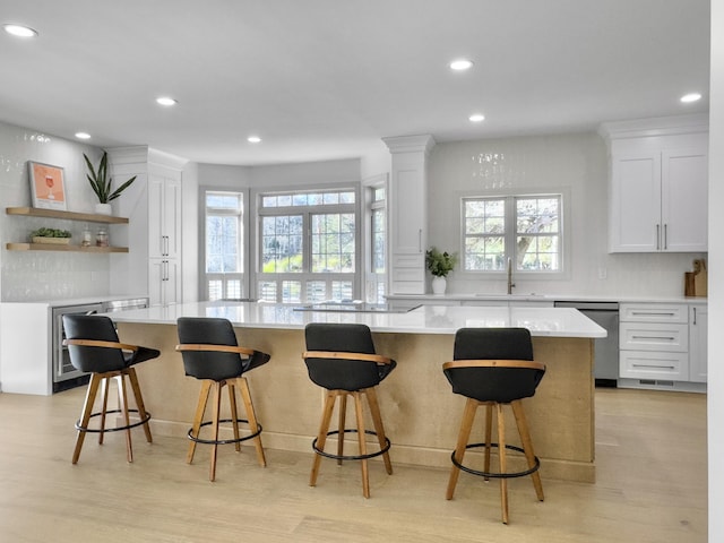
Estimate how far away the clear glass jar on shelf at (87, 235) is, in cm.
587.9
